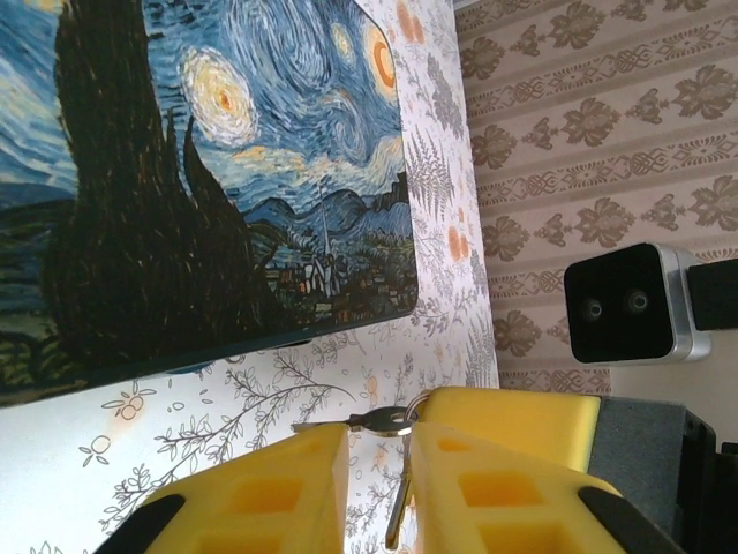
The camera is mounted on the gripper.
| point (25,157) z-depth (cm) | 6.9 |
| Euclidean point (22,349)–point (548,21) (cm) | 75.6 |
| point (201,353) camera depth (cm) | 9.3 |
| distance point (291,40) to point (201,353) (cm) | 9.8 |
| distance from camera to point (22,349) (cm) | 6.5 |
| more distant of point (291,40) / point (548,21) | point (548,21) |
